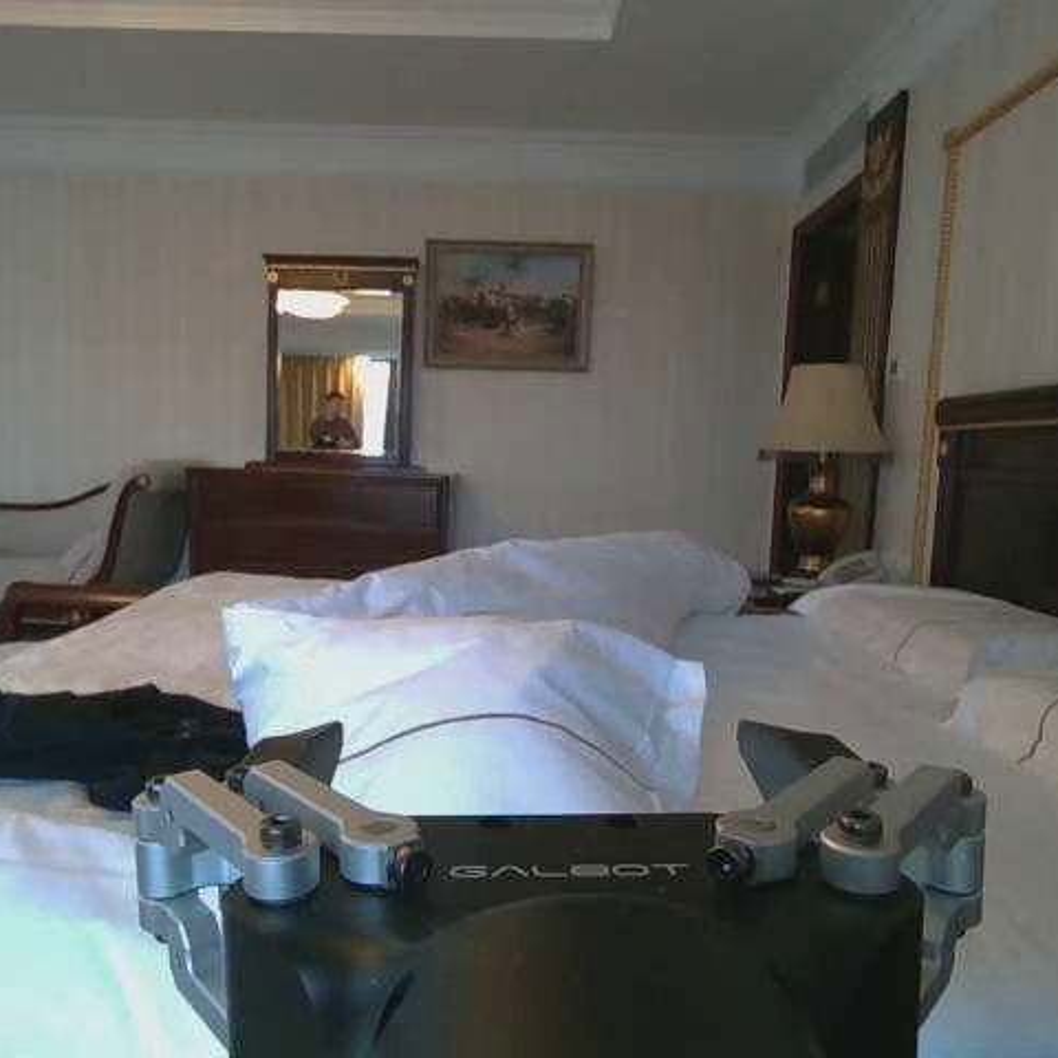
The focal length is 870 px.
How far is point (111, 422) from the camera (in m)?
4.028
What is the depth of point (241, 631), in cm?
92.7
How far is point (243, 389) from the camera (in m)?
4.001
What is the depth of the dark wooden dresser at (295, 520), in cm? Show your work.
True size ≈ 108.3 cm
Edges: (191, 517), (449, 525)
Size in the image = √((449 − 191)² + (525 − 517)²) = 258 px
Distance = focal length × true size ÷ size in the image = 870 × 108.3 ÷ 258 = 365.2 cm
